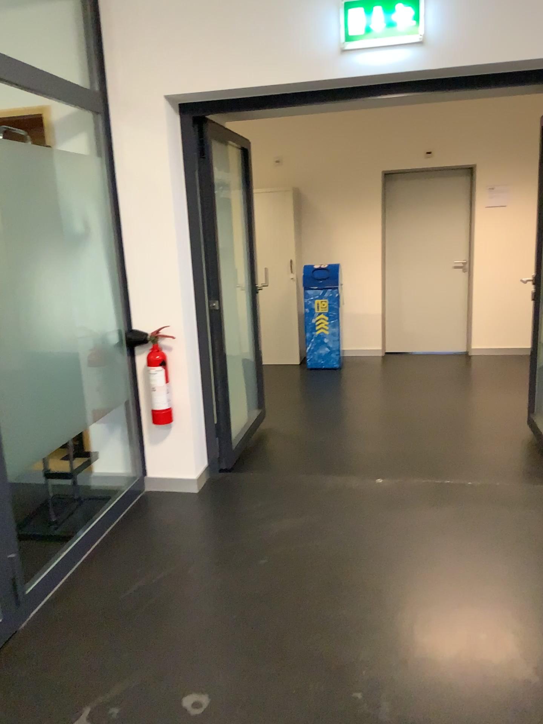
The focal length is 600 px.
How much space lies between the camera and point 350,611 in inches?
87.9

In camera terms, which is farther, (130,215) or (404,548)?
(130,215)

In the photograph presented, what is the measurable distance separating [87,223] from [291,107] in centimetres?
123

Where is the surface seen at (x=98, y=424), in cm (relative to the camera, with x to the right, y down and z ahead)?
(-95, 39, 334)

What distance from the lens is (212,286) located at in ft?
11.1

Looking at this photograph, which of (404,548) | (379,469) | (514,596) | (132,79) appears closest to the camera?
(514,596)

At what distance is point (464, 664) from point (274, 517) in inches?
48.6

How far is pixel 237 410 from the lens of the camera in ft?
13.7

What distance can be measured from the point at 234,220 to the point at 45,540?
2.28 meters

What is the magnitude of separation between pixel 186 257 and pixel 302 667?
2038 mm

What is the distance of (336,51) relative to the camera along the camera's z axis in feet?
8.84

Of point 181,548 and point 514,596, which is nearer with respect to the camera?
point 514,596

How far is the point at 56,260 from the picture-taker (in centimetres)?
263

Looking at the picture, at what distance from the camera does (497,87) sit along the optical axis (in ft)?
10.1

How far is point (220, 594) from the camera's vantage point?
2.38m

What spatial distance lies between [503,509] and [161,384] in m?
1.84

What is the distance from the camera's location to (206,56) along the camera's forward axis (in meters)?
2.83

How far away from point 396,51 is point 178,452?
2.27 m

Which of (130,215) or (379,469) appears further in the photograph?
(379,469)

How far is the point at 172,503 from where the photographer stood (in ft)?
10.5

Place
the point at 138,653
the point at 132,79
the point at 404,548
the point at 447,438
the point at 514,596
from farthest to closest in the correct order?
the point at 447,438 → the point at 132,79 → the point at 404,548 → the point at 514,596 → the point at 138,653

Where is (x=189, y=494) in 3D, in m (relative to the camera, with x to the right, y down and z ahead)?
(-0.44, 0.77, 3.30)

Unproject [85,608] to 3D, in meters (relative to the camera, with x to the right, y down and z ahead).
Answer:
(-0.72, 0.99, 2.34)
